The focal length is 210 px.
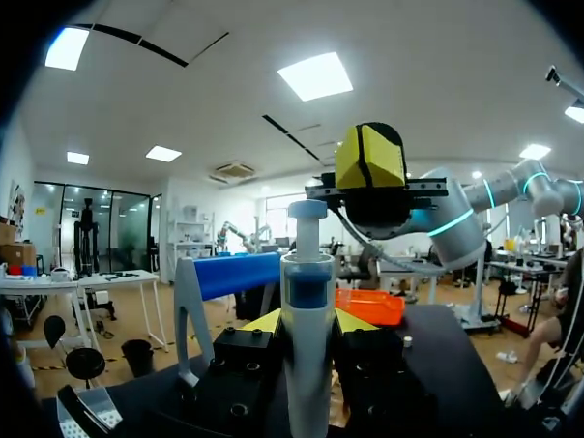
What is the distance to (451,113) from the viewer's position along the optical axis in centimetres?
181.8

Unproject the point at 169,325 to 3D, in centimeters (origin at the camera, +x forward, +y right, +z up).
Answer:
(195.5, -154.4, -126.3)

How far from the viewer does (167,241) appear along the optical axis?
4151mm

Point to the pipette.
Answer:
[306, 351]

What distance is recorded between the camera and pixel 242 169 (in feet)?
14.284

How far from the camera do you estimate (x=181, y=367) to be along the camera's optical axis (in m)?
0.292

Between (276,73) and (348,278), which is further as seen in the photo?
(348,278)

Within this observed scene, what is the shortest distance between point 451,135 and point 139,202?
7.186 m

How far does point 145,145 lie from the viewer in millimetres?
2777

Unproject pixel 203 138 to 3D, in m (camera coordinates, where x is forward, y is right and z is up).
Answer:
(2.940, -1.443, 1.315)

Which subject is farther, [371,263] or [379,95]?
[371,263]

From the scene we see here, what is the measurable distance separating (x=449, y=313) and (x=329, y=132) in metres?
2.874

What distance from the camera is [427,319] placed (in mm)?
571

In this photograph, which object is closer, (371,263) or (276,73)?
(276,73)

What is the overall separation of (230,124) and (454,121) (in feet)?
10.400

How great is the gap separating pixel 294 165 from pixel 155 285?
3.604m

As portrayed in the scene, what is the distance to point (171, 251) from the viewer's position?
4104 mm

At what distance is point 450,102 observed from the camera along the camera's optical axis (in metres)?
1.629
